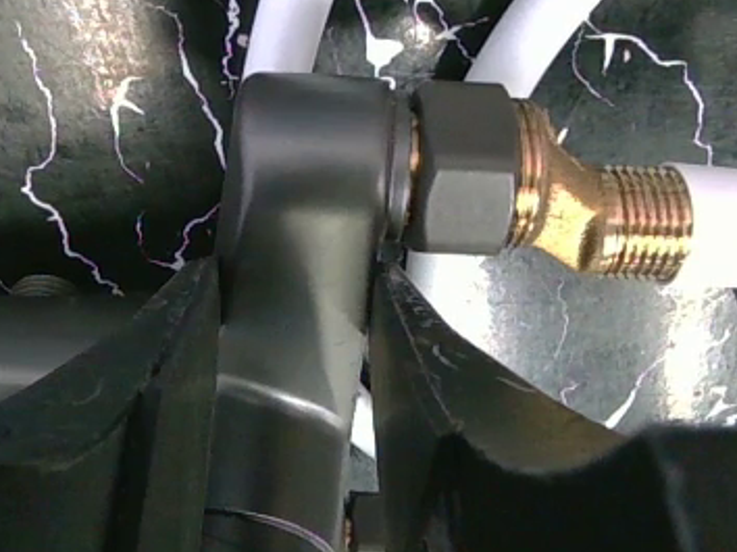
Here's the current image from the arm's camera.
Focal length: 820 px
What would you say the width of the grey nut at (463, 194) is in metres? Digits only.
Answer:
0.015
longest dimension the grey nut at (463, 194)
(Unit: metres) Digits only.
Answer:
0.027
